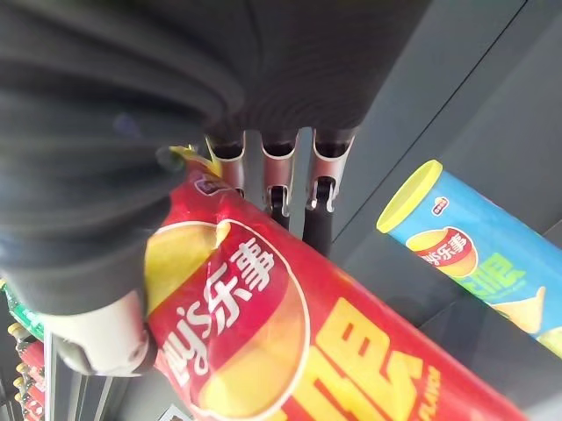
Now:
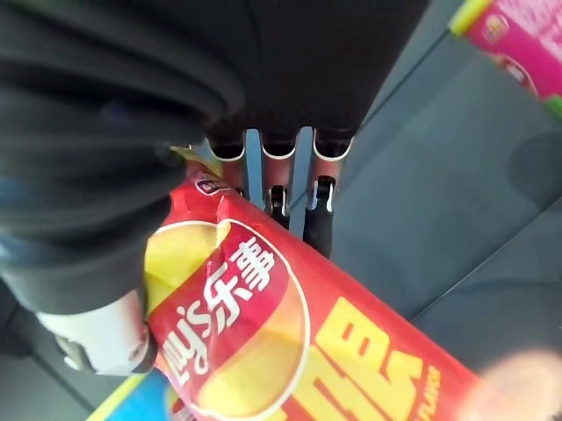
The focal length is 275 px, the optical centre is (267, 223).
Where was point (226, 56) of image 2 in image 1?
on the gripper
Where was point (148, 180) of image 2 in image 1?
on the gripper
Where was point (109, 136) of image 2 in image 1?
on the gripper
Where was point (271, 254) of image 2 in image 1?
moved
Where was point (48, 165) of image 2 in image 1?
on the gripper
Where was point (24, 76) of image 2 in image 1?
on the gripper
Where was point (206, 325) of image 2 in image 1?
moved
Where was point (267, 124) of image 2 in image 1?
on the gripper
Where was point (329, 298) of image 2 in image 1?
moved
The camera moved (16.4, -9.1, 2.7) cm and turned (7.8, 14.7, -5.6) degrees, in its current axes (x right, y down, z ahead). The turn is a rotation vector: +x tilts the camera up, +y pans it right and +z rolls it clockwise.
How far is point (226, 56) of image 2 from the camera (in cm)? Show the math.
Match in image 1: it moves with the camera, so can't triangulate
Depth by eye ~ 6.0 cm
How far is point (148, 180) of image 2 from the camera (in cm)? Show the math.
Match in image 1: it moves with the camera, so can't triangulate
Depth by eye ~ 6.3 cm
